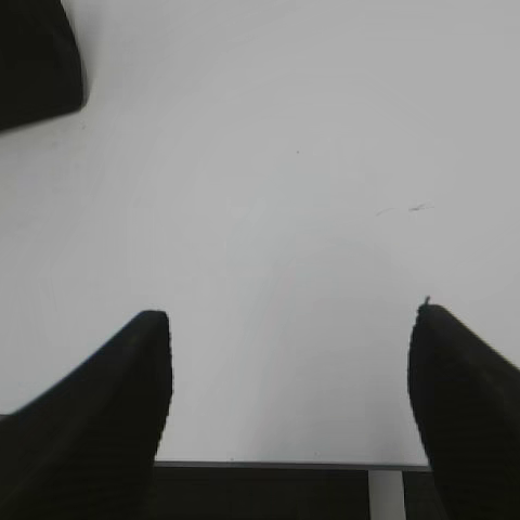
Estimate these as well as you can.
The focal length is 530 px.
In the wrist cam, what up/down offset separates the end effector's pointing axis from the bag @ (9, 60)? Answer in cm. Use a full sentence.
From the hand camera's perspective, the bag @ (9, 60) is offset from the gripper centerline by 4.0 cm up.

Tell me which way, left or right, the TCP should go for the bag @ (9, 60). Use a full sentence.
With respect to the fingers, the bag @ (9, 60) is located on the left.

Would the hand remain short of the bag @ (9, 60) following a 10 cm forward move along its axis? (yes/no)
yes

